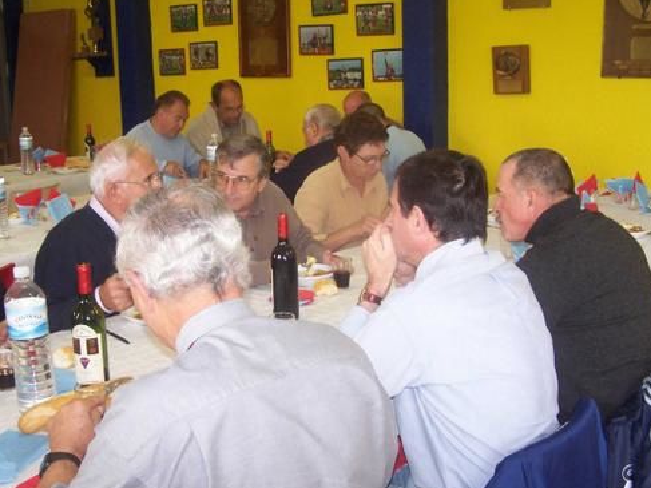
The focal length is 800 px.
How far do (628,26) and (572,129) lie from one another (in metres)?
0.72

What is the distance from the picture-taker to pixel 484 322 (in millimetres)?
1736

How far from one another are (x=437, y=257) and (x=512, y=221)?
1156mm

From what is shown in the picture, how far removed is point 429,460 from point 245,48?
5691 millimetres

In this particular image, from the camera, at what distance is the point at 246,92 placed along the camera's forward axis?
713 cm

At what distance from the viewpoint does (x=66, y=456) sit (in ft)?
4.77

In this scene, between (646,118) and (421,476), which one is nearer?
(421,476)

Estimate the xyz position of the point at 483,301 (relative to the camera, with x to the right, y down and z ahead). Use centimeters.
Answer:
(34, 13, 176)

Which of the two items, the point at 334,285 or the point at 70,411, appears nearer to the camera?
the point at 70,411

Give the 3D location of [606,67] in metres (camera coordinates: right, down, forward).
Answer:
(1.76, -1.10, 5.06)

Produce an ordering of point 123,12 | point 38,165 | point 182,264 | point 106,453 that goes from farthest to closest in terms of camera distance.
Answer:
point 123,12
point 38,165
point 182,264
point 106,453

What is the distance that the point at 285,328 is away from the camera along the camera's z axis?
4.43ft

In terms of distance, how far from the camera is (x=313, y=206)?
388 centimetres

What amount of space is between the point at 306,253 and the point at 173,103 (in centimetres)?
289

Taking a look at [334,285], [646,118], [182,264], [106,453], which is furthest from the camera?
[646,118]

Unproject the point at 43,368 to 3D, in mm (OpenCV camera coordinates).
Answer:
(-698, 308, 1981)

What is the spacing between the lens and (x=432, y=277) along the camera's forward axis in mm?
1782

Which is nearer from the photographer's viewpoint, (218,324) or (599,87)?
(218,324)

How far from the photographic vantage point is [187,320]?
4.54 feet

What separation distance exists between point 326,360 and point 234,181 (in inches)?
76.7

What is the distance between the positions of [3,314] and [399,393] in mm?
1424

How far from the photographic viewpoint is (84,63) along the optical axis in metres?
8.54

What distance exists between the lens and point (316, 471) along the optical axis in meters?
1.28
